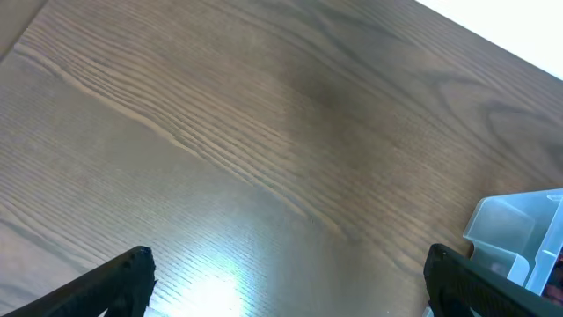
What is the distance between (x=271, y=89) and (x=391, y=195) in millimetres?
218

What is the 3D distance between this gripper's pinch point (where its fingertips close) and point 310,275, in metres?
0.296

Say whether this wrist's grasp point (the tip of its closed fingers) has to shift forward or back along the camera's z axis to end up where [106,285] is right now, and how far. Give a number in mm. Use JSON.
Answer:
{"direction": "back", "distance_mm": 20}

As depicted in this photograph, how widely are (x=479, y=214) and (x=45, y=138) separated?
1.921 ft

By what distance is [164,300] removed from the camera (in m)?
0.355

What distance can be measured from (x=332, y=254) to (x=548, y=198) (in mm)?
253

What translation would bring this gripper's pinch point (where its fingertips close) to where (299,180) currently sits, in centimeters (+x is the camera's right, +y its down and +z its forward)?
(2.2, -0.5, 28.5)

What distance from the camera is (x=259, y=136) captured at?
0.385 metres

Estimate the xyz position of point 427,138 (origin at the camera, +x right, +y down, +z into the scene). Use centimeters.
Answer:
(19.9, -2.8, 39.4)

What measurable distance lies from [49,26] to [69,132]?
15.4 cm

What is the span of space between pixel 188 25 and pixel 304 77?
0.591 feet

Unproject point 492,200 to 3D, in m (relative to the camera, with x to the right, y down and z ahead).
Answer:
(0.275, 0.054, 0.372)

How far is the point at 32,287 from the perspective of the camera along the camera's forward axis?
1.155 ft

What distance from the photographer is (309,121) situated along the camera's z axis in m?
0.390

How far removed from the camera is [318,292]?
0.363m

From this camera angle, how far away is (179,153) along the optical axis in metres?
0.379

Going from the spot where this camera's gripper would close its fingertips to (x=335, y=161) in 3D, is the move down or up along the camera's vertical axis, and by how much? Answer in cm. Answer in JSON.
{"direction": "up", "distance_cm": 3.1}

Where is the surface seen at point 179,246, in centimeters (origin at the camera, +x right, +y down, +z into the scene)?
(-13.3, 11.1, 36.4)

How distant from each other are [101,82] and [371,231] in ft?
1.364

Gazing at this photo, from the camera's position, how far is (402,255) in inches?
14.68

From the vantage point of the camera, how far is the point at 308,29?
0.407m

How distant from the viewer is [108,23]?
1.303ft

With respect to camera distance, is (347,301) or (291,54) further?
(291,54)

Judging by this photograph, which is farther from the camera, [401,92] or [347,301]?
[401,92]
